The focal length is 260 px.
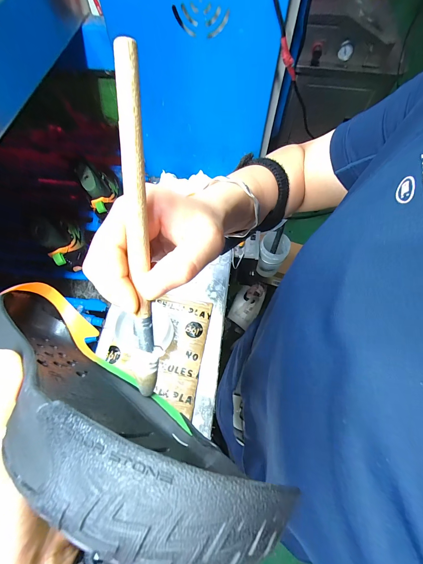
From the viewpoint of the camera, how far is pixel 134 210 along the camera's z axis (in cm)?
13.7

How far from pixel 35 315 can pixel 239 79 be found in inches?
21.59

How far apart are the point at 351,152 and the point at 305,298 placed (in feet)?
0.48

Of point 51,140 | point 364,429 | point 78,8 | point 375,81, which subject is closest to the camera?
point 364,429

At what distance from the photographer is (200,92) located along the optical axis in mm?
519

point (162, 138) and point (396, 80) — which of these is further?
point (396, 80)

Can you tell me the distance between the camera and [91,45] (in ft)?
1.46

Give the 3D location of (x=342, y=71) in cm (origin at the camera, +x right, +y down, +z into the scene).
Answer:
(56.3, -90.4, 111.4)

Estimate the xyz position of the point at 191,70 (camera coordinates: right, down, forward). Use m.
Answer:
(-0.038, -0.400, 0.490)

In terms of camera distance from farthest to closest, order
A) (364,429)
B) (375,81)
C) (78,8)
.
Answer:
1. (375,81)
2. (78,8)
3. (364,429)

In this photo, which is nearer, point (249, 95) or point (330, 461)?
point (330, 461)

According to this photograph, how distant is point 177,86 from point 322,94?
0.96 metres

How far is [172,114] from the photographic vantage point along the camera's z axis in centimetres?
55.5

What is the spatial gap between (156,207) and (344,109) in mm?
1507

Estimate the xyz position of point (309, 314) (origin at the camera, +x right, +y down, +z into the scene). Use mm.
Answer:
(65, 21, 172)

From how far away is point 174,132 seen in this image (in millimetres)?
589

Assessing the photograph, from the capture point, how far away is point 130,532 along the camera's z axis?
6.3 cm

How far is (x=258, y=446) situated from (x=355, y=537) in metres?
0.16

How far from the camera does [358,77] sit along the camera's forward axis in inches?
43.90

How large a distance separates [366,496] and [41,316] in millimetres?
254

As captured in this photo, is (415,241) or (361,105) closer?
(415,241)

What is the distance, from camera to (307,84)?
1.15m

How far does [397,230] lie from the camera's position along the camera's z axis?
14.1 cm
